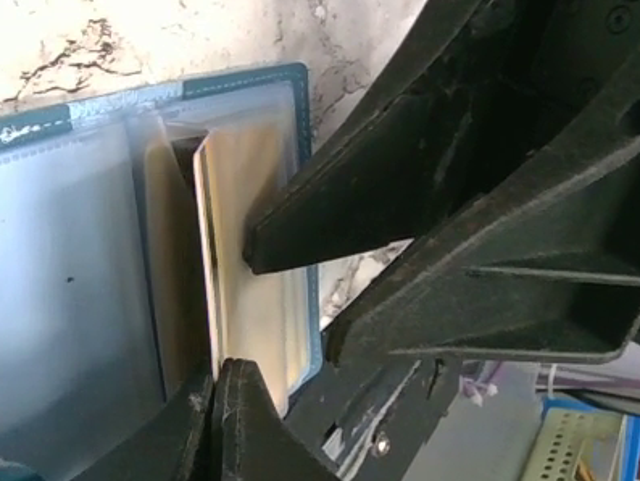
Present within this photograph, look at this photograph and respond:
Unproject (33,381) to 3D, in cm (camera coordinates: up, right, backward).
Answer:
(-2.7, -5.4, -12.6)

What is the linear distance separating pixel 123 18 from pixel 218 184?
44 millimetres

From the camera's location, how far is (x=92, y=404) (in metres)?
0.142

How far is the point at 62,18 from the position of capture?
13.5cm

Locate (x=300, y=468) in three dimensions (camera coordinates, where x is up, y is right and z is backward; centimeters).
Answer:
(-2.8, -0.3, -8.5)

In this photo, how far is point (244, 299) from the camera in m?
0.185

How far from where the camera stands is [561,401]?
33.23 inches

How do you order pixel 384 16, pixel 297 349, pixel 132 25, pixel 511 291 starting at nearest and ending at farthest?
1. pixel 132 25
2. pixel 511 291
3. pixel 297 349
4. pixel 384 16

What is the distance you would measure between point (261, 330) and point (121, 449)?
0.346 feet

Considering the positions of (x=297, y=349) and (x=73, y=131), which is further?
(x=297, y=349)

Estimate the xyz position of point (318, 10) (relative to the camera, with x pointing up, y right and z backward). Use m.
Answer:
(0.074, -0.001, -0.231)

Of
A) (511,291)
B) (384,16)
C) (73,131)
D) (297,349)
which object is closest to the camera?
(73,131)

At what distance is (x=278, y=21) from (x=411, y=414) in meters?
0.229

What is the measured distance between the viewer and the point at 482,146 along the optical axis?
0.216 metres

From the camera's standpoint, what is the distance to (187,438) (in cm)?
9.5

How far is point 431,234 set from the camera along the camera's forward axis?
0.158 metres

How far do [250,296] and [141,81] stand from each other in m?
0.063

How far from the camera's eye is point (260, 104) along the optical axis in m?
0.192

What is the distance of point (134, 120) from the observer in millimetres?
148

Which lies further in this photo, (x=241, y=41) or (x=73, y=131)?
(x=241, y=41)

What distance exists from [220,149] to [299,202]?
26 millimetres

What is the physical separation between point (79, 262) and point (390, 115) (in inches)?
3.61
